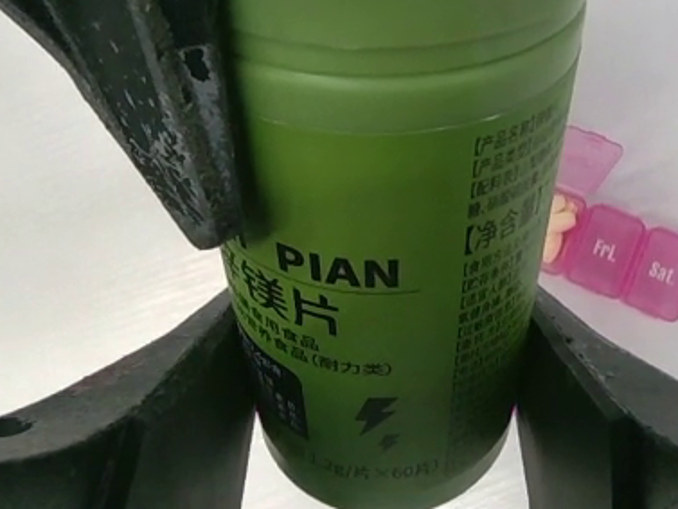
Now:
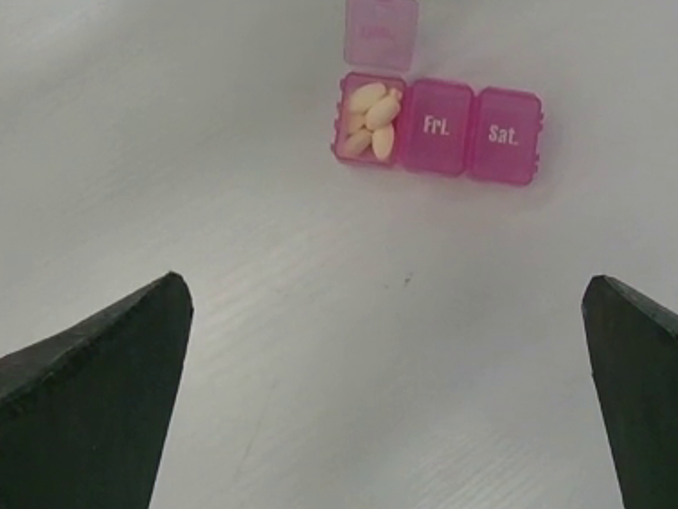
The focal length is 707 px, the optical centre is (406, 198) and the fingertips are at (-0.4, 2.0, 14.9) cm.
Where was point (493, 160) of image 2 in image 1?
[648, 293]
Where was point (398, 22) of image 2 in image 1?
[600, 158]
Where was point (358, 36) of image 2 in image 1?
[564, 159]
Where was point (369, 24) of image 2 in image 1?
[574, 153]
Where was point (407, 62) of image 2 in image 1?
[594, 187]
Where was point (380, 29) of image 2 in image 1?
[581, 159]
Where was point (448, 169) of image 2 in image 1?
[606, 291]
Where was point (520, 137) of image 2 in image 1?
[677, 278]
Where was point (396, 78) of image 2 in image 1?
[579, 197]
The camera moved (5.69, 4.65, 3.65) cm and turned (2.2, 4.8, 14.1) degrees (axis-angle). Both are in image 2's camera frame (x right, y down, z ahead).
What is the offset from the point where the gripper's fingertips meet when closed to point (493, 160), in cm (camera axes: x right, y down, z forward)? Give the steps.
Same point in image 1: (648, 293)
Lens distortion: small
Without the rotation = (648, 293) rotated by (-2.2, -4.8, -14.1) degrees = (604, 264)
Shift in x = 604 − 493 = 111 px
Pixels from centre = 604 − 406 = 198 px
Depth = (focal length × move right − pixels from centre × move ahead) ÷ shift = (707 × 5.69 − 198 × 3.65) ÷ 111 = (4022.83 − 722.7) ÷ 111 = 3300.13 ÷ 111 = 29.7 cm
Right of the camera = (x − centre x) × depth ÷ focal length = (493 − 406) × 29.7 ÷ 707 = 3.7 cm
Down from the camera = (y − centre y) × depth ÷ focal length = (160 − 198) × 29.7 ÷ 707 = -1.6 cm
Offset = (right, down, depth) − fingertips = (3.7, -1.6, 29.7) − (-0.4, 2.0, 14.9) = (4.1, -3.6, 14.8) cm
If I closed now, would that point be between the fingertips? no
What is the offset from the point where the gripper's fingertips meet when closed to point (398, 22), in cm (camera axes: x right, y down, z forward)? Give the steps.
Same point in image 1: (600, 158)
Lens distortion: small
Without the rotation = (600, 158) rotated by (-2.2, -4.8, -14.1) degrees = (526, 148)
Shift in x = 526 − 398 = 128 px
Pixels from centre = 526 − 406 = 120 px
Depth = (focal length × move right − pixels from centre × move ahead) ÷ shift = (707 × 5.69 − 120 × 3.65) ÷ 128 = (4022.83 − 438) ÷ 128 = 3584.83 ÷ 128 = 28.0 cm
Right of the camera = (x − centre x) × depth ÷ focal length = (398 − 406) × 28.0 ÷ 707 = -0.3 cm
Down from the camera = (y − centre y) × depth ÷ focal length = (22 − 198) × 28.0 ÷ 707 = -7.0 cm
Offset = (right, down, depth) − fingertips = (-0.3, -7.0, 28.0) − (-0.4, 2.0, 14.9) = (0.1, -9.0, 13.1) cm
If I closed now, would that point be between the fingertips? no
